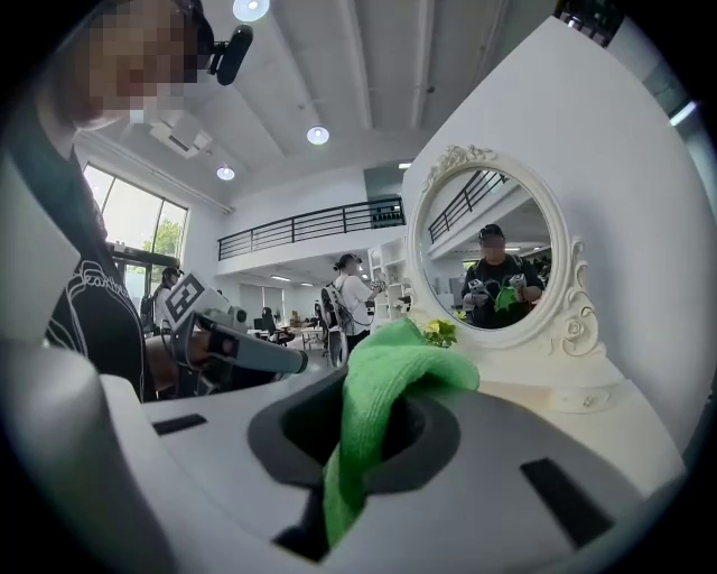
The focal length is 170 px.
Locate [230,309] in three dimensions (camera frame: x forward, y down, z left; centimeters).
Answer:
(19.4, 3.5, 16.9)

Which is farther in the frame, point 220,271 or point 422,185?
point 220,271

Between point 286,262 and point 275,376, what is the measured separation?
478.5cm

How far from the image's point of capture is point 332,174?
4.427m

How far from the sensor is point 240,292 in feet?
16.197

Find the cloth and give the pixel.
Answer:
[387,376]

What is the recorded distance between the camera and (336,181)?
14.425 feet

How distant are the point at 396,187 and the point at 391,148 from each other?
4.301ft

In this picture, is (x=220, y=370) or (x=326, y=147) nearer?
(x=220, y=370)

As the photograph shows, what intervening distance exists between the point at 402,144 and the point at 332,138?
215.7 centimetres

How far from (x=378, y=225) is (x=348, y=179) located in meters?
1.662

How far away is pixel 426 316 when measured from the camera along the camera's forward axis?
2.038ft

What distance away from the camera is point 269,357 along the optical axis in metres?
0.148

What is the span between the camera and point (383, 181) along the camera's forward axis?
4.364m

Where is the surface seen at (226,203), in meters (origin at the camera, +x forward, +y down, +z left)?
(4.851, -2.893, 4.666)

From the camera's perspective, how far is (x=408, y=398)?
69mm

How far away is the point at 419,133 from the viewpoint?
4032 mm

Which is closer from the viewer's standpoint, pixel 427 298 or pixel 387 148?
pixel 427 298
